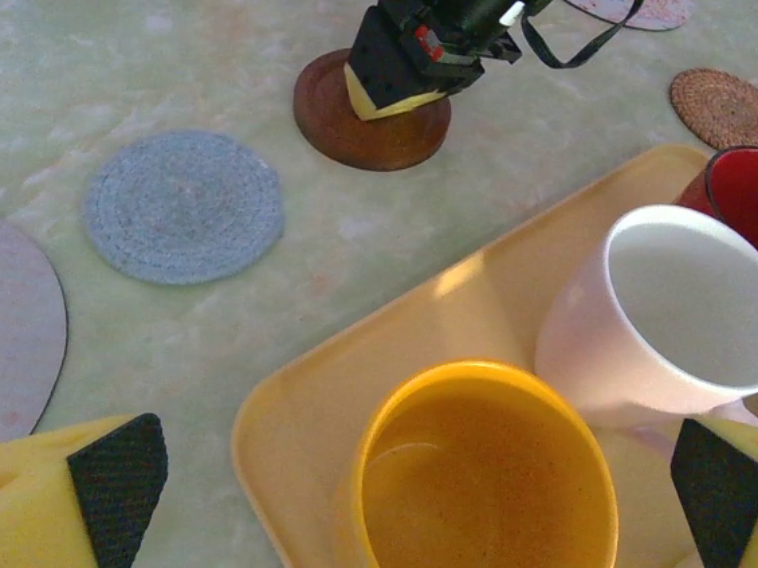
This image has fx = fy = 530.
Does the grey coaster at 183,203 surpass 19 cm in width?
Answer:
No
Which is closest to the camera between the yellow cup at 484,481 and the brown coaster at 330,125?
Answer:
Looks like the yellow cup.
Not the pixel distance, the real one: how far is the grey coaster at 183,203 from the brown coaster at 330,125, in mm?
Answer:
Best guess: 102 mm.
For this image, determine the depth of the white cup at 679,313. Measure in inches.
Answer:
That's 9.9 in.
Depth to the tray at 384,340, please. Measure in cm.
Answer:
About 27.5 cm.
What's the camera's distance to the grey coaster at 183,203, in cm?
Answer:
About 29.6 cm from the camera.
